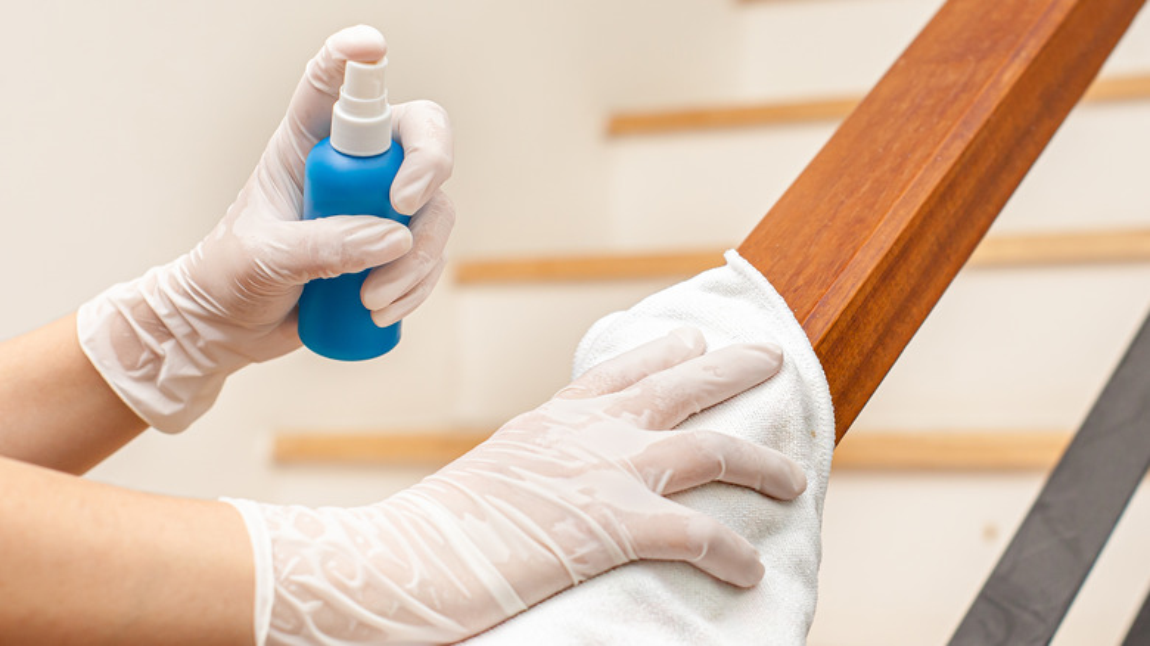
Q: What's the straight distance from the blue spray bottle @ (350, 193) over to the white spray nozzle @ (361, 111)?
A: about 39 mm
Q: What's the white spray nozzle's width?
A: about 23 mm
Q: will need to grip the blue spray bottle @ (350, 193), how wide is it
A: about 44 mm
